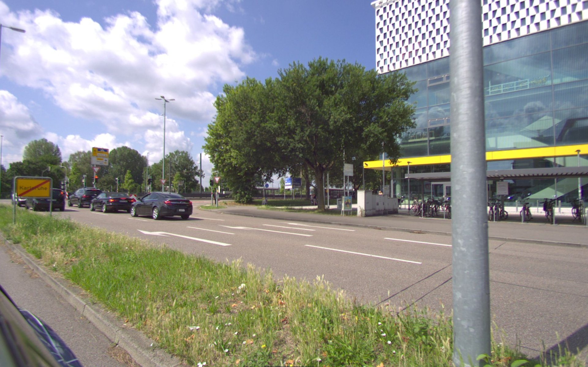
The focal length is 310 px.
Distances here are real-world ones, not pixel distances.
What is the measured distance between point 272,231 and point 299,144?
8736mm

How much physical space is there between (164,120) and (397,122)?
113ft

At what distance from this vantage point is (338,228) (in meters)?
14.0

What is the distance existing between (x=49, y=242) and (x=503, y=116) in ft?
111

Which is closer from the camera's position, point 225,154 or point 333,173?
point 333,173

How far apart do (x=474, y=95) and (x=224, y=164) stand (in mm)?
41578

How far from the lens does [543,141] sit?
2647cm

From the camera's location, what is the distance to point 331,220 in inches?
682

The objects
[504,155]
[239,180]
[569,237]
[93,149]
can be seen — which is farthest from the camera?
[239,180]

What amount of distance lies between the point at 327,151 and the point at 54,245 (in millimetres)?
16119

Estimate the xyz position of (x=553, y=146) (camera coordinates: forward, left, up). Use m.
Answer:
(26.03, -22.48, 2.93)

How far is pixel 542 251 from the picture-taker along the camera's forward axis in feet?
28.1

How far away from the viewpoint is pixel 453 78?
185 cm

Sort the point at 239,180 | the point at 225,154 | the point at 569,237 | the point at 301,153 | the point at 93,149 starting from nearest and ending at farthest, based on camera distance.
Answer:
the point at 569,237 → the point at 301,153 → the point at 93,149 → the point at 225,154 → the point at 239,180

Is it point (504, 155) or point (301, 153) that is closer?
point (301, 153)

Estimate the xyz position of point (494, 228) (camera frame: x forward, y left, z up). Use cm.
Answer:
(1366, -917, -200)

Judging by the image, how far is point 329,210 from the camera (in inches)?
1023

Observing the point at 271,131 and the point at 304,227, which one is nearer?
the point at 304,227

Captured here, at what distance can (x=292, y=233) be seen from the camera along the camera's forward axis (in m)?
11.5

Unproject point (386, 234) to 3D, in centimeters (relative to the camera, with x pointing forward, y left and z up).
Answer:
(1236, -390, -205)

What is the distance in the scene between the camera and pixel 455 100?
1.83 m

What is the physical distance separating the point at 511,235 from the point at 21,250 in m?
15.5

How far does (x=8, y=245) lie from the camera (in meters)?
7.57
